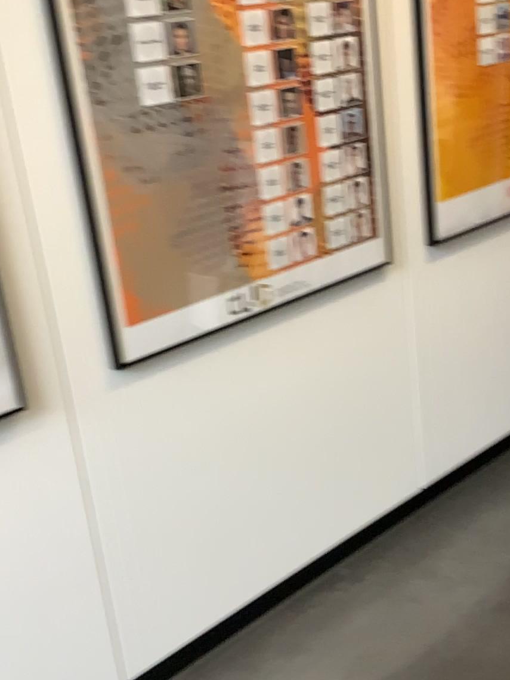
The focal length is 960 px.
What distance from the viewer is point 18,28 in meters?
1.83

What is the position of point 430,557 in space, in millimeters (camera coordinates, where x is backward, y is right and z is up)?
(-2752, 507, -627)

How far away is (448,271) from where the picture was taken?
290 cm

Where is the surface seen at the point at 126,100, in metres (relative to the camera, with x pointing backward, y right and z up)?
(-1.99, -0.27, 0.50)

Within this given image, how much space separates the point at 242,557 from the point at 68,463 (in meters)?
0.65

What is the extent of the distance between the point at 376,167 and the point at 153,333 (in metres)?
0.82

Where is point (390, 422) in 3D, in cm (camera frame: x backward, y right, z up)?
(-283, 40, -25)

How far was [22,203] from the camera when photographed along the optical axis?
1.90 meters

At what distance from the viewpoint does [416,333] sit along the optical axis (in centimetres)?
284

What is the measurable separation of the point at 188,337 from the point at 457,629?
1.03m

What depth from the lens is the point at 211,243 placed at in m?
2.22

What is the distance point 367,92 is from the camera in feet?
8.16

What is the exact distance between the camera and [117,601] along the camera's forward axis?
225cm

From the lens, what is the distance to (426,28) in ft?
8.49

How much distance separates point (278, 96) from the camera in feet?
7.44

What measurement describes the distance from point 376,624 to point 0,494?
108cm
